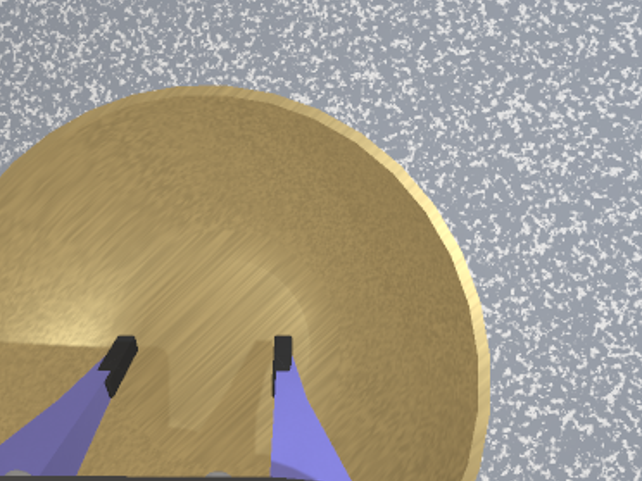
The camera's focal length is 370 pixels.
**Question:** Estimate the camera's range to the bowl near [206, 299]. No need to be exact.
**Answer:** 5 inches

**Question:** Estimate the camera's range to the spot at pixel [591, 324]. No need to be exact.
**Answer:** 6 inches

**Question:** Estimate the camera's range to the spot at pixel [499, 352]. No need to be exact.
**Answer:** 5 inches

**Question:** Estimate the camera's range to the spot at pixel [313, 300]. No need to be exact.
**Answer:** 5 inches

